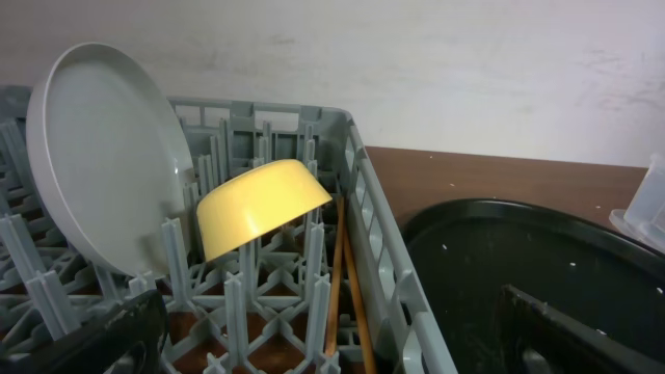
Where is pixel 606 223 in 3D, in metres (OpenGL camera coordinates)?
(0.391, -0.052, -0.478)

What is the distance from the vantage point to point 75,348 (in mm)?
63

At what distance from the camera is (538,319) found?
76mm

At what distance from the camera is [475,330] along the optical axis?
0.958ft

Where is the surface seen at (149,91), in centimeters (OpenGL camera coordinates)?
(-18.1, 9.4, -32.9)

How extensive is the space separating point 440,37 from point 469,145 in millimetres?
209

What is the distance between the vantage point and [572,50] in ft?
1.81

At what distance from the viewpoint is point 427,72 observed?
0.56 meters

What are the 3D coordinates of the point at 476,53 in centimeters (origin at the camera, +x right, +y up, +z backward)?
(23.5, 22.1, -55.2)

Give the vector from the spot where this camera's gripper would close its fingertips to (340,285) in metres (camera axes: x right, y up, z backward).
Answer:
(0.007, -0.054, -0.208)

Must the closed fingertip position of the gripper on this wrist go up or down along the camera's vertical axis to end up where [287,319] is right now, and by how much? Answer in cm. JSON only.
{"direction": "down", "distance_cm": 7.4}

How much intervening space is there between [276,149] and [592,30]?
21.21 inches

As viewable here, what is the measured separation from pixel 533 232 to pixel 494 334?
0.20 m

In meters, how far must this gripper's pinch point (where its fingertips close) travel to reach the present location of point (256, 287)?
0.21

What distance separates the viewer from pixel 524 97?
0.59m

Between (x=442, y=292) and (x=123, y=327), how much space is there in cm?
30.2

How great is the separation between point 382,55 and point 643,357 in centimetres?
54.9

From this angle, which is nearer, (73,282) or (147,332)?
(147,332)

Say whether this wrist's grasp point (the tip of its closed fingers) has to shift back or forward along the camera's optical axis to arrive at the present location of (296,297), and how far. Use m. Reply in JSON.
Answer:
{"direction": "forward", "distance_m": 0.188}

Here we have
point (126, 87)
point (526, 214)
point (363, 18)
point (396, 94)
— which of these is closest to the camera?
point (126, 87)

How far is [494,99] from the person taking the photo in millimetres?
592

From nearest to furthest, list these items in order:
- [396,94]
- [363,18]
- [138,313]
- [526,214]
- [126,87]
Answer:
[138,313]
[126,87]
[526,214]
[363,18]
[396,94]

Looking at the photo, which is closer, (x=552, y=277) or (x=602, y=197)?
(x=552, y=277)

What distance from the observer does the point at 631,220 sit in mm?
471

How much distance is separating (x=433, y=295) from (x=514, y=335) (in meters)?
0.25

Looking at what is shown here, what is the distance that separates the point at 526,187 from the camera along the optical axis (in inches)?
21.78

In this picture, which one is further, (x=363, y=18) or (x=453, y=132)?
(x=453, y=132)
